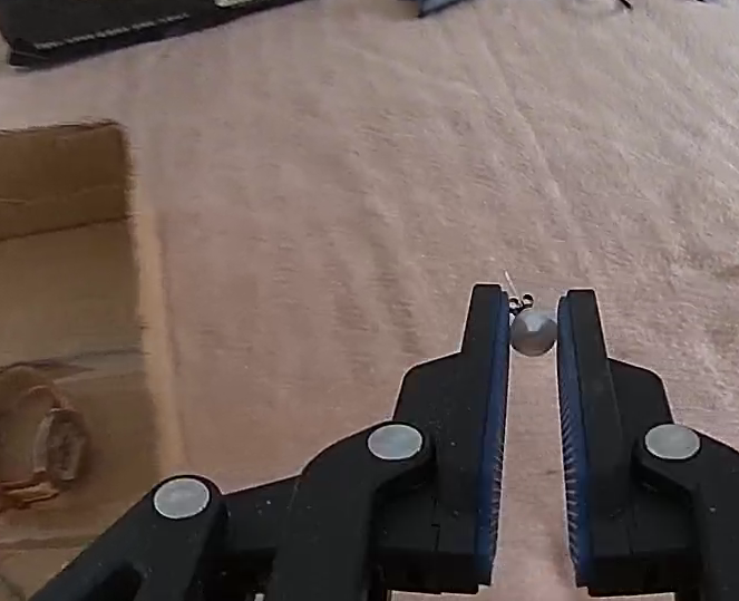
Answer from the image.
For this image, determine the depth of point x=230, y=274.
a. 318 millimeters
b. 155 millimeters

a

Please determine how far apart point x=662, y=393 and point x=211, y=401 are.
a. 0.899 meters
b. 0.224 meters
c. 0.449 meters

b

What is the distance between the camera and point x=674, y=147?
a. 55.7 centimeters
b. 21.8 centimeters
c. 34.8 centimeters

c

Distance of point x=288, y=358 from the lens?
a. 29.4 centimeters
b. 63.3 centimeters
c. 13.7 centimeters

a

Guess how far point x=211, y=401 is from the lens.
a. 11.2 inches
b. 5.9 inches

a

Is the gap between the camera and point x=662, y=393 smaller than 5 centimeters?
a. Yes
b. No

b

